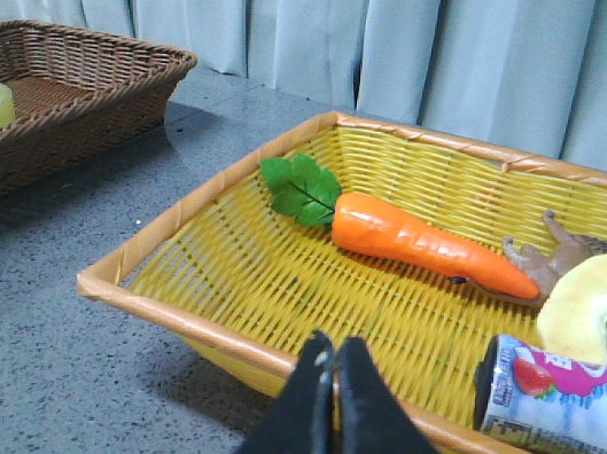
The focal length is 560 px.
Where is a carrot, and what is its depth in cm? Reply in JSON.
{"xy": [368, 225], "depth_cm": 37.2}
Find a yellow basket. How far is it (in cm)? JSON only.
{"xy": [223, 271], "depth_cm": 32.7}
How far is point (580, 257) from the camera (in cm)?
36.5
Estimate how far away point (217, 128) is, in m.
0.585
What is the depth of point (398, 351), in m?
0.316
